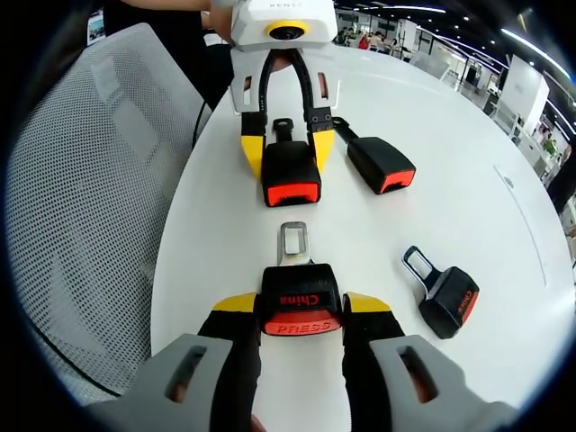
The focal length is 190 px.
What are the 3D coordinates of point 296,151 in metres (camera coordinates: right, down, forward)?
(0.001, -0.063, 0.184)

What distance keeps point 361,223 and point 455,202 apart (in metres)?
0.156

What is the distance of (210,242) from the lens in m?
0.155

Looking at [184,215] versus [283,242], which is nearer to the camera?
[283,242]

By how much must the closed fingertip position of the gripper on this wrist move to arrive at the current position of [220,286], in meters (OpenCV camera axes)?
(-0.063, -0.005, 0.008)

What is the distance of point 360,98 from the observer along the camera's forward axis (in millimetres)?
324

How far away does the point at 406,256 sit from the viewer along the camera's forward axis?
0.459ft

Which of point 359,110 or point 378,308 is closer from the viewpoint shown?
point 378,308

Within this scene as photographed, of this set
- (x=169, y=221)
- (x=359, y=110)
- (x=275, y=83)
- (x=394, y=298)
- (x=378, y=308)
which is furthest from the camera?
(x=275, y=83)

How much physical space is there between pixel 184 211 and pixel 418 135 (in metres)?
0.366

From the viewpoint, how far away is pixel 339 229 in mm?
164

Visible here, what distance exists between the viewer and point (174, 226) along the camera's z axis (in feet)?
0.535

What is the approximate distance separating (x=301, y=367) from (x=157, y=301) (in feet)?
0.421

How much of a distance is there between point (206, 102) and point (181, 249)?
0.289 metres

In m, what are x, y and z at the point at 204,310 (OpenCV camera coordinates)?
(-0.071, 0.074, 0.121)

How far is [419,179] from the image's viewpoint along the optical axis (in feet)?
0.672

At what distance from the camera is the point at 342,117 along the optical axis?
27.4 centimetres

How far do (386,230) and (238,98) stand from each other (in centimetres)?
18.2

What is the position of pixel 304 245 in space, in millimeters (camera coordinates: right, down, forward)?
(7, 25, 149)

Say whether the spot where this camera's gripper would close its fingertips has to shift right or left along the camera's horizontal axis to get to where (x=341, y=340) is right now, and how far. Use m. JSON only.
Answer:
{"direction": "right", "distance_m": 0.029}

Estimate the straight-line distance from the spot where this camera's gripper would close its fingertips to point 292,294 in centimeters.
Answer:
2.1

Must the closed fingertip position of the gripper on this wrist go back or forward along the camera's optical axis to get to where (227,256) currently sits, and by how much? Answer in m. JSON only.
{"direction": "forward", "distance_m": 0.023}

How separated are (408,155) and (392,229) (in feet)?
0.452

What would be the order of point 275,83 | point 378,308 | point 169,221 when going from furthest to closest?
point 275,83, point 169,221, point 378,308

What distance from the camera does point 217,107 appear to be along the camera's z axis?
1.011 ft

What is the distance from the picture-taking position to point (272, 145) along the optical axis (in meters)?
0.191
